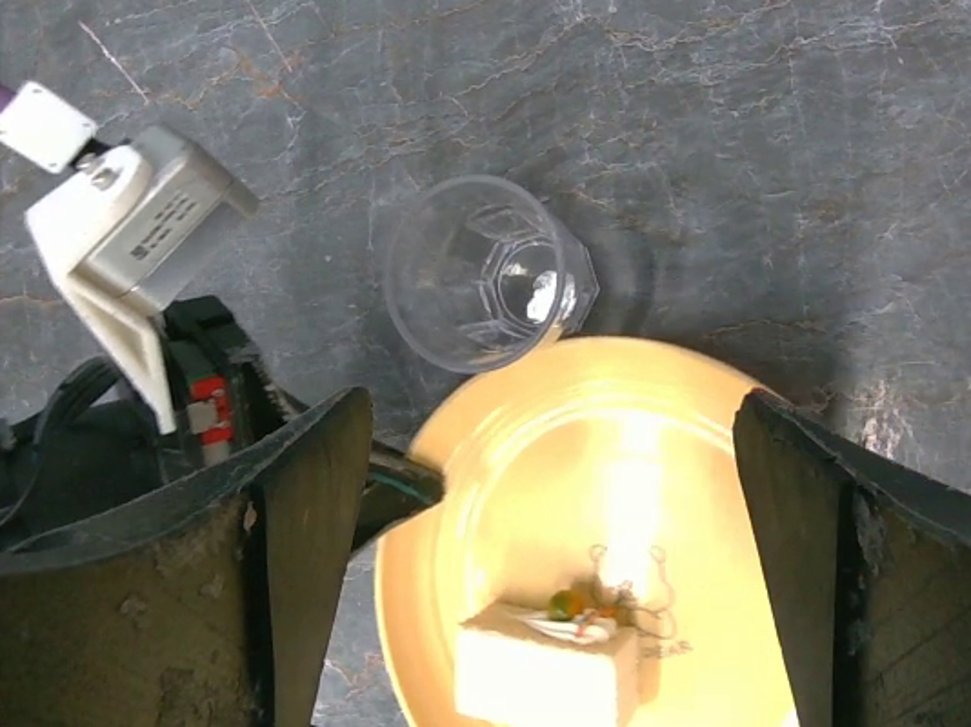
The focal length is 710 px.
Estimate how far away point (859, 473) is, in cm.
9.7
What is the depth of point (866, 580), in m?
0.087
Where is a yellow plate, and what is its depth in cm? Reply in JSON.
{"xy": [586, 455], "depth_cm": 28.1}
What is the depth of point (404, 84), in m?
0.317
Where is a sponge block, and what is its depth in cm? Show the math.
Location: (520, 678)
Opposite edges: (457, 658), (637, 692)
Span in the image = sqrt((637 - 457)^2 + (692 - 658)^2) = 183 px
True span ≈ 6.9 cm
Distance from the camera = focal length * true span / span in the image = 710 * 6.9 / 183 = 26.8 cm
